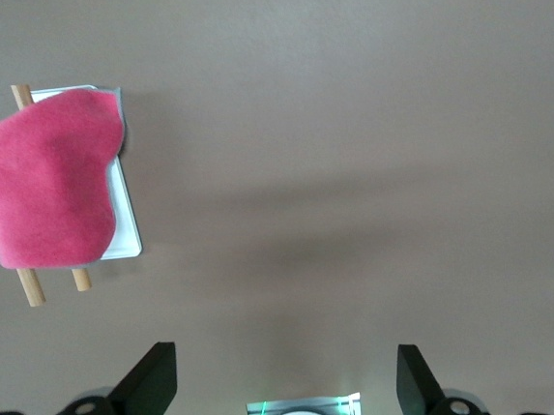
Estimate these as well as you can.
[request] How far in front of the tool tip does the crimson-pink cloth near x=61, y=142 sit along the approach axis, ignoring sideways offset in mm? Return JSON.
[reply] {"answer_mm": 256}
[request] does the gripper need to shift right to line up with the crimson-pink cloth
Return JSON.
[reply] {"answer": false}
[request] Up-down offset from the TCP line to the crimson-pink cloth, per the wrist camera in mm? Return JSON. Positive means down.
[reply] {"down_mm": -114}
